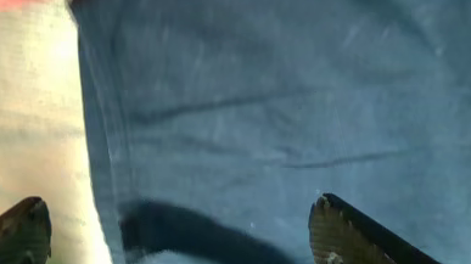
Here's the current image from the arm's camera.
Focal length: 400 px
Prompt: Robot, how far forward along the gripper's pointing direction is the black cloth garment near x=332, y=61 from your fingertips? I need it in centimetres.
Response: Approx. 11.6 centimeters.

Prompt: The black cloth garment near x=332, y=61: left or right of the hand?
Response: Right, no doubt.

